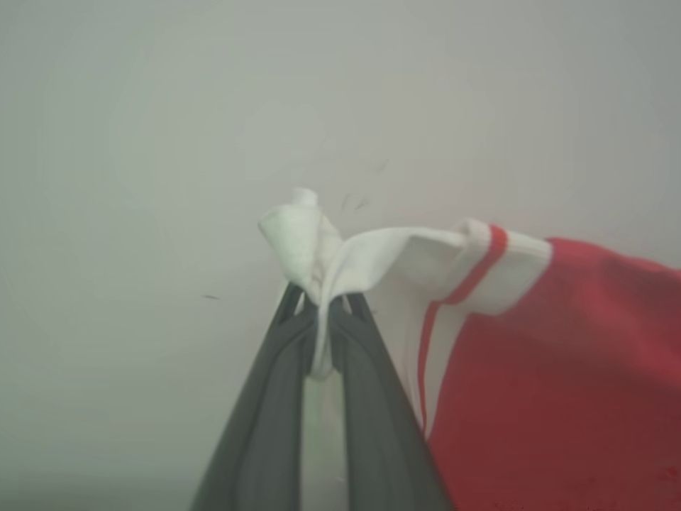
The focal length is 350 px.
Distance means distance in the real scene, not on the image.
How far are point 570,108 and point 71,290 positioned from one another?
41.3 cm

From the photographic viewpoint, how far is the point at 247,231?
27.7 centimetres

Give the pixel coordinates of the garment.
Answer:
(591, 355)

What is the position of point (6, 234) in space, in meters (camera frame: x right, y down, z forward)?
(-0.279, -0.017, 0.273)

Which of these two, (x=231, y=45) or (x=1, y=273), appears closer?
(x=231, y=45)

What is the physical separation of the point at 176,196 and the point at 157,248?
47 millimetres

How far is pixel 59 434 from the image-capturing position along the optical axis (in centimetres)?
25.2

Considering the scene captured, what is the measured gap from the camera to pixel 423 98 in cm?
24.4

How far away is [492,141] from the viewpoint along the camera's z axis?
0.255 meters

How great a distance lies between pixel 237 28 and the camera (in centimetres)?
22.6

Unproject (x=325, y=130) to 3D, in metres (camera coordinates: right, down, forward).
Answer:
(-0.012, -0.091, 0.251)

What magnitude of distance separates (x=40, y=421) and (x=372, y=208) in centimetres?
29.8

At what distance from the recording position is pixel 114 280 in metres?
0.279

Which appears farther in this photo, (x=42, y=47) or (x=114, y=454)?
(x=114, y=454)

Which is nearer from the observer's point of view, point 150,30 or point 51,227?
point 150,30

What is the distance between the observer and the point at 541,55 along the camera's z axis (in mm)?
234

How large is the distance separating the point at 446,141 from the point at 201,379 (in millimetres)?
260

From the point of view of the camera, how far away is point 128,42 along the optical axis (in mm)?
227
